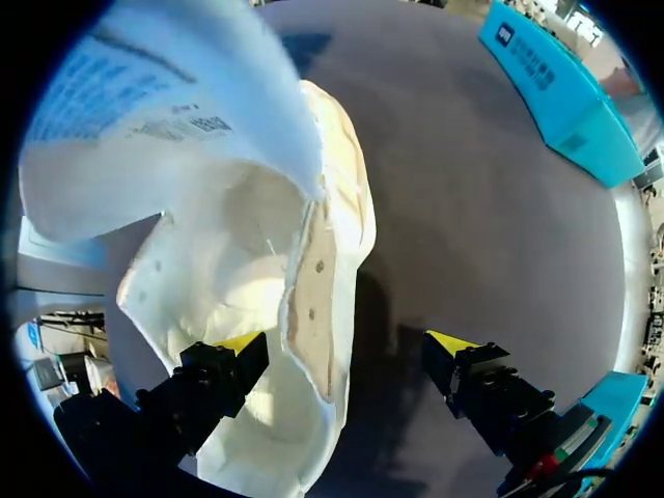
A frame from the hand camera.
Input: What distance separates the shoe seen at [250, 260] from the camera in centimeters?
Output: 15.9 cm
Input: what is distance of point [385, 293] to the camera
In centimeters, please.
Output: 16.3 cm
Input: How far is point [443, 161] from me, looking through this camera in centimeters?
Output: 18.0 cm
